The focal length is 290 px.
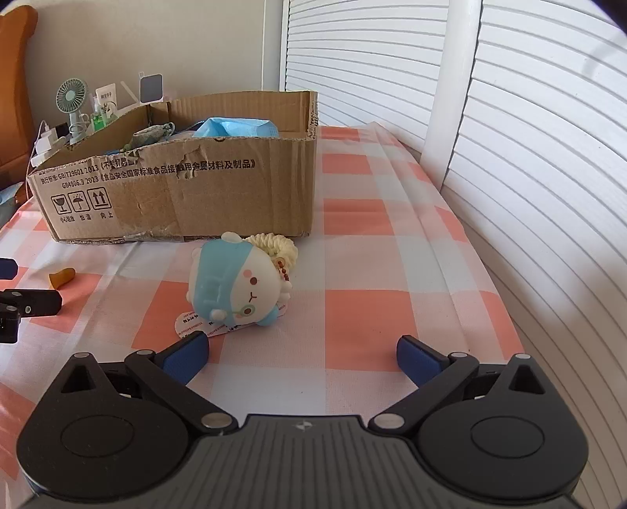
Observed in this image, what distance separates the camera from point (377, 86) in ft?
1.493

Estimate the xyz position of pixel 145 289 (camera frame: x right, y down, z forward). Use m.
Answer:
(-0.109, 0.014, 0.179)

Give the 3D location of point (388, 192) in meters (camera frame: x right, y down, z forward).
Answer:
(0.085, -0.076, 0.277)

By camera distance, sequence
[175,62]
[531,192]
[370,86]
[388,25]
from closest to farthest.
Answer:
[531,192]
[388,25]
[370,86]
[175,62]

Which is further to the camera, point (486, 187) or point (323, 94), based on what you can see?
point (323, 94)

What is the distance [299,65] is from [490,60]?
670mm

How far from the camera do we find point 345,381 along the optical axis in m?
0.136

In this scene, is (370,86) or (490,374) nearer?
(490,374)

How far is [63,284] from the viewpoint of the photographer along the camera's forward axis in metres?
0.174

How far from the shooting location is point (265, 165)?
0.171m

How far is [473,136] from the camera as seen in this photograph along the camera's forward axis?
0.902 feet

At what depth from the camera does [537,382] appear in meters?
0.061

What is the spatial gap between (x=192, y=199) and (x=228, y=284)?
8.8 centimetres

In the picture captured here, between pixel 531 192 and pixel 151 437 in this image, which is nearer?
pixel 151 437

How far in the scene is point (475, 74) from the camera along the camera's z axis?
0.234 metres

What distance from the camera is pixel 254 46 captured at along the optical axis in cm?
77.6

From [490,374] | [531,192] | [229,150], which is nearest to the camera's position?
[490,374]

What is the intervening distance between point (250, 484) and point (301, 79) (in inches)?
36.24

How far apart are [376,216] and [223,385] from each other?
181mm

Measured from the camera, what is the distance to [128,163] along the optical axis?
164 mm

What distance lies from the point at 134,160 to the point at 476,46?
362 mm

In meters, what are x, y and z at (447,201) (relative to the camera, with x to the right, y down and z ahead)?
(0.190, -0.089, 0.347)

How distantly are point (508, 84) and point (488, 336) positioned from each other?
25.9 centimetres
